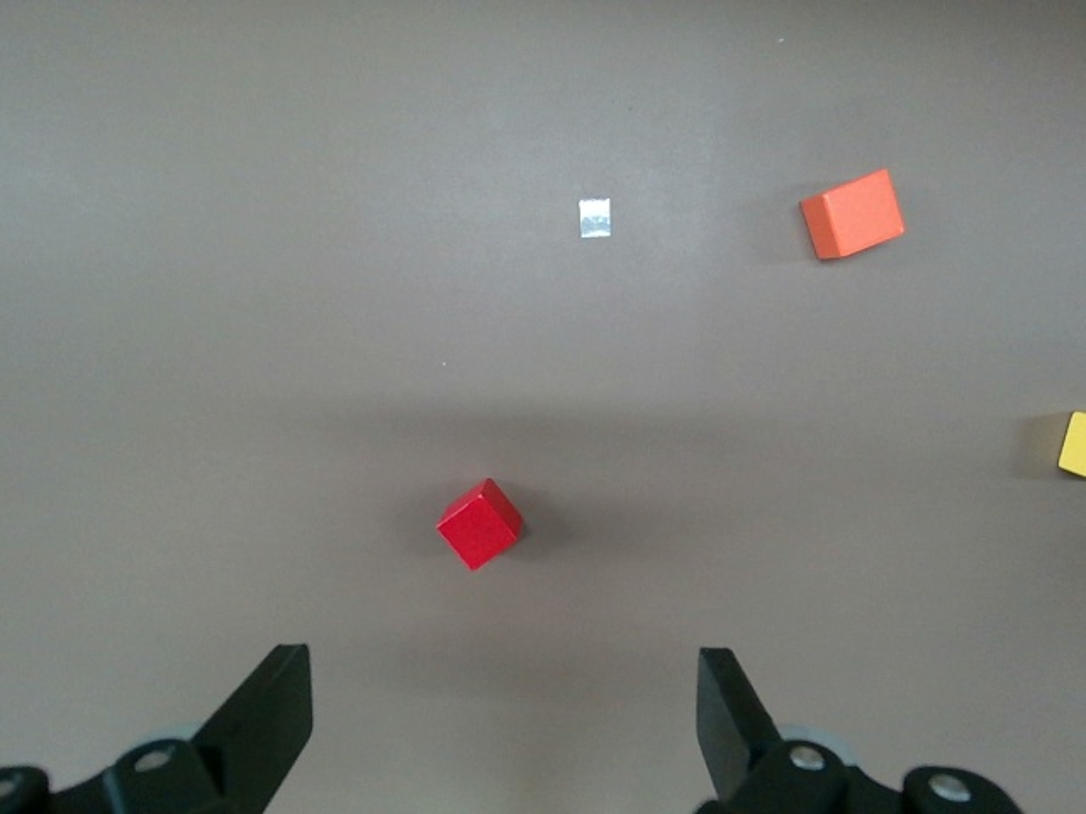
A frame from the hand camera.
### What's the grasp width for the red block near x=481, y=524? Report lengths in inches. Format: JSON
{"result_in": 2.3}

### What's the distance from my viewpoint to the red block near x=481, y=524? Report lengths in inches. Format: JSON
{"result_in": 20.7}

